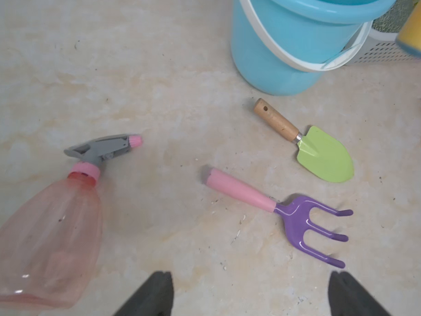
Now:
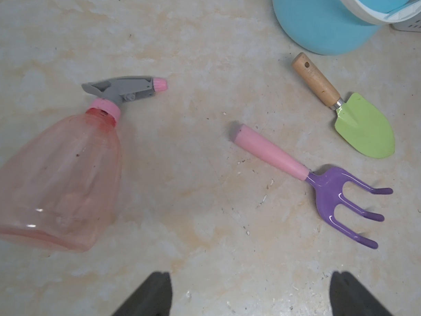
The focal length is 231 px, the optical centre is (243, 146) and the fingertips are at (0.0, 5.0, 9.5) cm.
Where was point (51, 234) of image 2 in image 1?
[37, 296]
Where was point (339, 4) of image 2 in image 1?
[281, 61]
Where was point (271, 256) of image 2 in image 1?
[248, 287]
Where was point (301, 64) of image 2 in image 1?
[260, 108]
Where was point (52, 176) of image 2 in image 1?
[36, 243]
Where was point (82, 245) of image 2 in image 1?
[66, 302]
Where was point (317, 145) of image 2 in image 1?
[283, 177]
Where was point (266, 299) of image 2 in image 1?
out of view
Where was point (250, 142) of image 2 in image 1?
[220, 183]
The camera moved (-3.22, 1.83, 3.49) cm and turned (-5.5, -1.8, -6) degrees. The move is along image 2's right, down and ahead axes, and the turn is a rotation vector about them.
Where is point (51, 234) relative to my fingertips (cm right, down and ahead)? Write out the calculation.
Match in image 1: (37, 296)
Lens distortion: small, but non-square pixels can throw off triangulation
Depth by eye ≈ 17.0 cm
Right of the camera ≈ -14.2 cm
Down from the camera ≈ 6.0 cm
From the fingertips = (right, down, depth) − fingertips = (-14.2, 6.0, 17.0) − (0.0, 5.0, 9.5) = (-14.2, 1.0, 7.5) cm
Would the fingertips close on that exact spot? no
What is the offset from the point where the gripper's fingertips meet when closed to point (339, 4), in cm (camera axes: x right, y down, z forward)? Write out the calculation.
Match in image 1: (281, 61)
Lens distortion: small
Corrected for the turn = (281, 61) rotated by (5.5, 1.8, 6) degrees = (301, 39)
Parallax in x = 301 − 339 = -38 px
Pixels from centre = 301 − 243 = 58 px
Depth = (focal length × move right − pixels from centre × move ahead) ÷ parallax = (231 × (-3.22) − 58 × 3.49) ÷ (-38) = (-743.82 − 202.42) ÷ (-38) = -946.24 ÷ (-38) = 24.9 cm
Right of the camera ≈ 10.3 cm
Down from the camera ≈ -14.3 cm
From the fingertips = (right, down, depth) − fingertips = (10.3, -14.3, 24.9) − (0.0, 5.0, 9.5) = (10.3, -19.3, 15.4) cm
Would the fingertips close on that exact spot? no
